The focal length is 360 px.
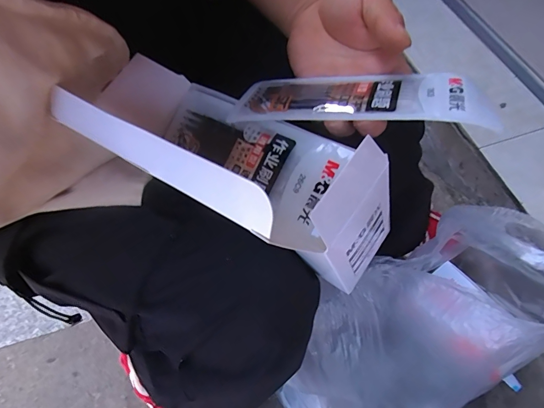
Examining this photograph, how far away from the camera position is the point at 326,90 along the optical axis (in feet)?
0.782

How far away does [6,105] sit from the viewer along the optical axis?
0.616ft

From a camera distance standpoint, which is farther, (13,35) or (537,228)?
(537,228)

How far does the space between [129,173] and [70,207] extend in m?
0.046

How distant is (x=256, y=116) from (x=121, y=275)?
5.75 inches

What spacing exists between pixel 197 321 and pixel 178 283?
0.029 metres

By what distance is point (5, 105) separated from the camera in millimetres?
187

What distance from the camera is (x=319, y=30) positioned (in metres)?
0.278

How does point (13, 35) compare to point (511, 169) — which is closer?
point (13, 35)

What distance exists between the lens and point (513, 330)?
331mm

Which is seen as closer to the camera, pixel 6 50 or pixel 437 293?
pixel 6 50

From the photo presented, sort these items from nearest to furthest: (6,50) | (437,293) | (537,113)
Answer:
(6,50) → (437,293) → (537,113)

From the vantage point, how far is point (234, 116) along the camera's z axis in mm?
250

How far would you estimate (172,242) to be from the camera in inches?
10.20

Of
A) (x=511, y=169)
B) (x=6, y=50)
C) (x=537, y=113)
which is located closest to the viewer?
(x=6, y=50)

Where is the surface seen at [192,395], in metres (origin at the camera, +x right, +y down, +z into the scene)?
(-0.057, 0.137, 0.258)

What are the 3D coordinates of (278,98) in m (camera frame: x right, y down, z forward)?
(0.005, -0.071, 0.240)

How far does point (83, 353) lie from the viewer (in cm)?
64.3

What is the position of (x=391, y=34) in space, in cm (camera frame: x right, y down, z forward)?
(7.5, -10.7, 22.1)

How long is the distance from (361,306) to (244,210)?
31.6 centimetres

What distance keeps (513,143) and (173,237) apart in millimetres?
619

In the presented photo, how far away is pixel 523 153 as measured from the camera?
59.5cm

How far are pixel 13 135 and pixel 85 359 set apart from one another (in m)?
0.564
